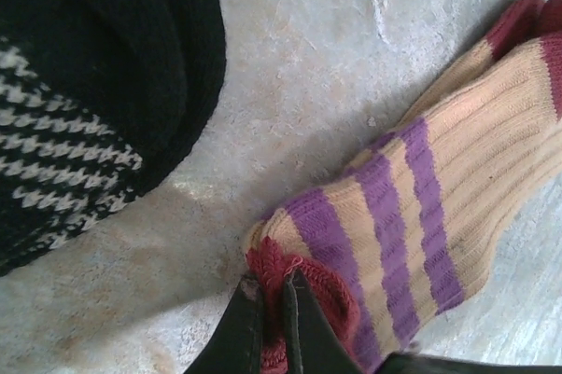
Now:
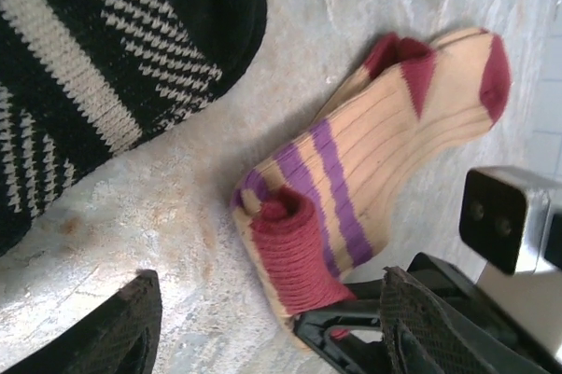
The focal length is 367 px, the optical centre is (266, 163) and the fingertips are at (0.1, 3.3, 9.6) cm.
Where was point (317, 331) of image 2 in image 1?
out of view
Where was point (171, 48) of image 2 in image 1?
[43, 123]
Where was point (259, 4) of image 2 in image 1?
[202, 47]
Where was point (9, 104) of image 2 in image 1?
out of view
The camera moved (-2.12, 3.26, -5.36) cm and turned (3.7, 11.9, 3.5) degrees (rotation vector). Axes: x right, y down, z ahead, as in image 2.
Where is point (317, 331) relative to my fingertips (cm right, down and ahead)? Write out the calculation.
Match in image 1: out of view, so can't triangulate
Estimated depth ~ 15.9 cm
Right of the camera = (x - centre x) * depth / focal length = (317 - 266) * 15.9 / 367 = 2.2 cm
Down from the camera = (y - centre y) * depth / focal length = (331 - 163) * 15.9 / 367 = 7.3 cm
Offset = (right, down, depth) - fingertips = (2.2, 7.3, 15.9) - (0.1, 3.3, 9.6) = (2.1, 4.0, 6.3) cm
Between the fingers? no
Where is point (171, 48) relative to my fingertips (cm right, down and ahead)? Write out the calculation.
Match in image 1: (43, 123)
Lens distortion: small
Corrected for the turn = (43, 123) rotated by (-3.7, -11.9, -3.5) degrees = (-79, 161)
Parallax in x = -79 - 171 = -250 px
Pixels from centre = -79 - 266 = -345 px
Depth = (focal length * move right - pixels from centre * move ahead) / parallax = (367 * (-2.12) - (-345) * (-5.36)) / (-250) = (-778.04 - 1849.2) / (-250) = -2627.24 / (-250) = 10.5 cm
Right of the camera = (x - centre x) * depth / focal length = (171 - 266) * 10.5 / 367 = -2.7 cm
Down from the camera = (y - centre y) * depth / focal length = (48 - 163) * 10.5 / 367 = -3.3 cm
Offset = (right, down, depth) - fingertips = (-2.7, -3.3, 10.5) - (0.1, 3.3, 9.6) = (-2.8, -6.6, 0.9) cm
Between the fingers? no
